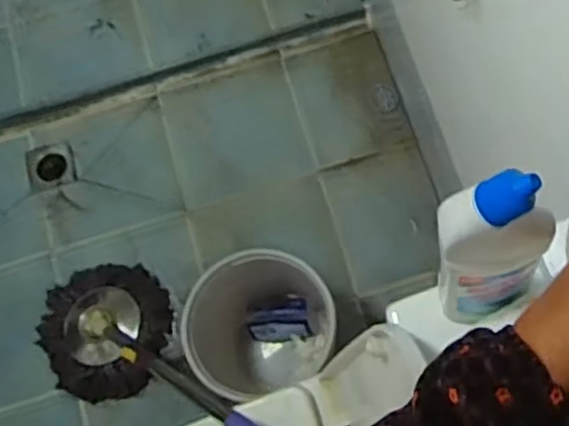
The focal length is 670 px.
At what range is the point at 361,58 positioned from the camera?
1.583 metres

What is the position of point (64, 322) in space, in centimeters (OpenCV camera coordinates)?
(-45.4, 23.0, 149.0)

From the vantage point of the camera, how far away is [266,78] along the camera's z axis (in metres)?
1.594

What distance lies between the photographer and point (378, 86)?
155.4 cm

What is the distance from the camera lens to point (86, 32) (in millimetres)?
1707

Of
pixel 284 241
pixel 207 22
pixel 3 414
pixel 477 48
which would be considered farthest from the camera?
pixel 207 22

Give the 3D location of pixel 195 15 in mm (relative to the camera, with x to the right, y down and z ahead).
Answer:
(-207, -476, 1686)

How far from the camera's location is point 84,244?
5.138 feet

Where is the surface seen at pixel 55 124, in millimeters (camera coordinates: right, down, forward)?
(-514, -202, 1639)

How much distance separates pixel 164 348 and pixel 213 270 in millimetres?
293

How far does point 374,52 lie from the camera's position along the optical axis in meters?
1.573

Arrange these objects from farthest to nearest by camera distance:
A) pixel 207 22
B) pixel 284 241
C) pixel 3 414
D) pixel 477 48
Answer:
pixel 207 22 → pixel 284 241 → pixel 3 414 → pixel 477 48

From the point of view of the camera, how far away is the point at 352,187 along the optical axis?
148.5cm

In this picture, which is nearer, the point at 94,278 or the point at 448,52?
the point at 448,52

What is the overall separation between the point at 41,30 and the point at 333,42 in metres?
0.697

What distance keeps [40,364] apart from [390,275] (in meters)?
0.748

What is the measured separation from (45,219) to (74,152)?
164mm

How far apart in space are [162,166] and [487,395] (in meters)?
1.332

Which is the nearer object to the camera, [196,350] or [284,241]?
[196,350]

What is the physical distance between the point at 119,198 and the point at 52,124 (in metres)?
0.235

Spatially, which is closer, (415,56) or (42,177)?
(415,56)

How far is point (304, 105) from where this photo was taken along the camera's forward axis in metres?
1.565

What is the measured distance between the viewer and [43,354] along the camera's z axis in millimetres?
1484
